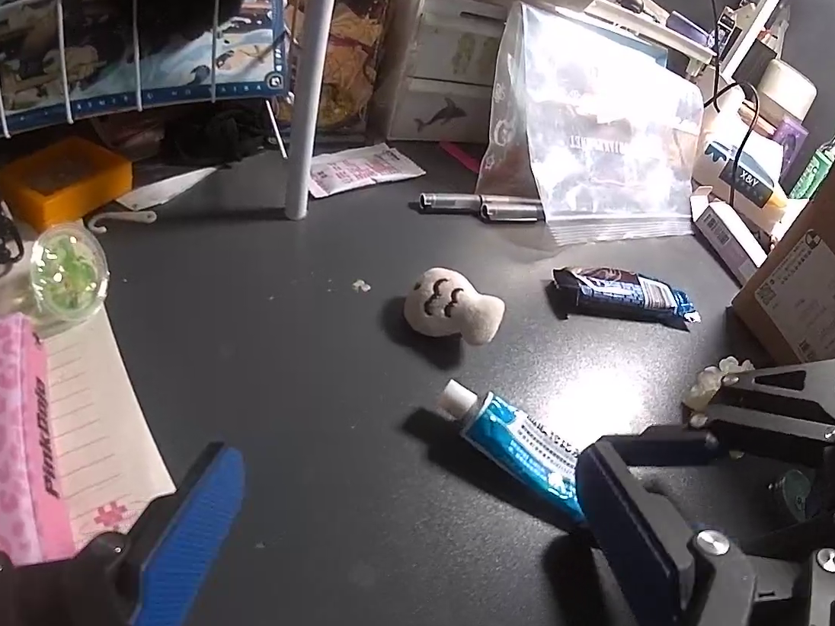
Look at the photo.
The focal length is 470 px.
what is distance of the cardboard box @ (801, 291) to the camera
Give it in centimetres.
25.2 cm.
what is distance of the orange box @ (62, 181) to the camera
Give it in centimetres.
20.5 cm.
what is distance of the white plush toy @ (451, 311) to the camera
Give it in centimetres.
21.7 cm.
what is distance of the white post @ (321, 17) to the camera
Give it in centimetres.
18.0 cm.
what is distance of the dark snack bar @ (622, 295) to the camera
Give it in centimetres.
26.5 cm.
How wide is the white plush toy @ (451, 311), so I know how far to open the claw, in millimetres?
31 mm.
